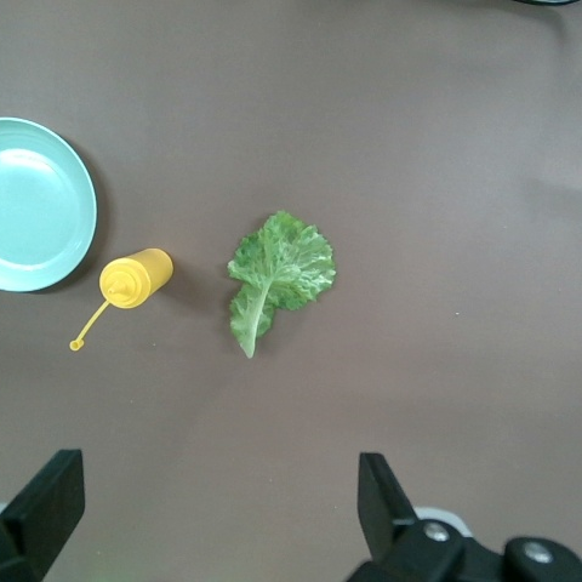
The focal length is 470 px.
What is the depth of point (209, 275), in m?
0.579
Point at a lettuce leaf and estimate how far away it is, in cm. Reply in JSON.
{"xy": [278, 277], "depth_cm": 55.6}
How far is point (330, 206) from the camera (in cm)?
56.2
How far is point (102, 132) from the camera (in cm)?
55.0
